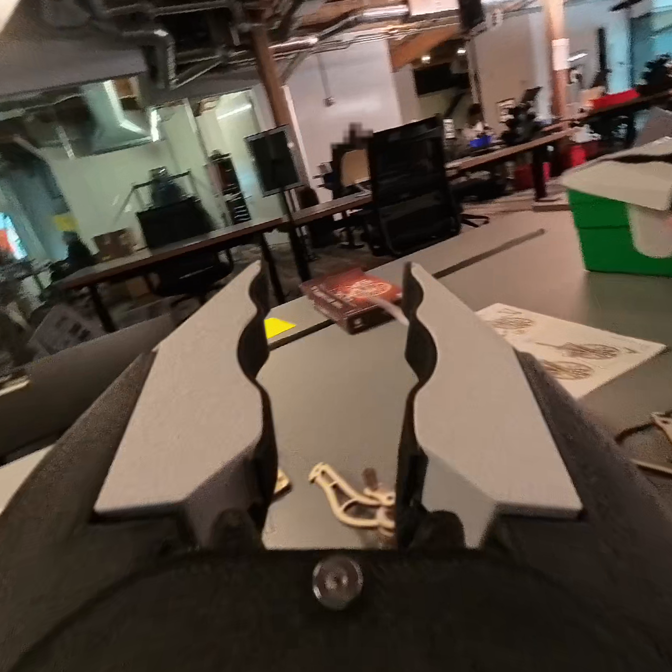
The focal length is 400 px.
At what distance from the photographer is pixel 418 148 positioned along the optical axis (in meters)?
2.059

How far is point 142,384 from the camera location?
3.35 inches

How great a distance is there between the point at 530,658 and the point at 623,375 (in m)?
0.271

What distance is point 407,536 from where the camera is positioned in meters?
0.184

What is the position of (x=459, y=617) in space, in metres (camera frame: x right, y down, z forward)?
(0.014, 0.033, 0.049)

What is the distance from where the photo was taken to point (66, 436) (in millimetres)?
76

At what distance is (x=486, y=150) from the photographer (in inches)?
128.23

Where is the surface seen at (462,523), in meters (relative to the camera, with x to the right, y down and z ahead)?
(0.021, 0.030, 0.068)

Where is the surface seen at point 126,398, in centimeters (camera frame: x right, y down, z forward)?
(-4.2, 1.2, 8.2)

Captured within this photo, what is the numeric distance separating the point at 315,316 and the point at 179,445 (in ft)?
1.565

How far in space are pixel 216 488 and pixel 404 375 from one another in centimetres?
28.1

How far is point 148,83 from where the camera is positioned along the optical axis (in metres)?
4.771

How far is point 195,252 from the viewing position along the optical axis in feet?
8.247

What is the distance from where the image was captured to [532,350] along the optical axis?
0.316m

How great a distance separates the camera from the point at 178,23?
4388mm
